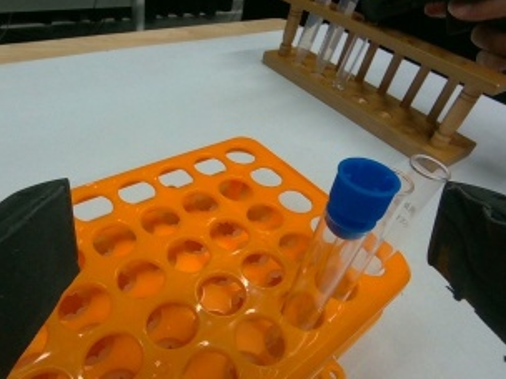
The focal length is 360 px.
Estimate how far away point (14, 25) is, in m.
1.91
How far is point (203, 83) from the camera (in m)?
0.39
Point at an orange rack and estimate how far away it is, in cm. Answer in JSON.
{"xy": [195, 225], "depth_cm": 16.5}
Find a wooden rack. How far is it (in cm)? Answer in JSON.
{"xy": [416, 133], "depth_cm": 34.0}
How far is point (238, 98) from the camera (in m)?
0.37
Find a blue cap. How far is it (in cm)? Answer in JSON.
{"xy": [363, 205], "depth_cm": 9.2}
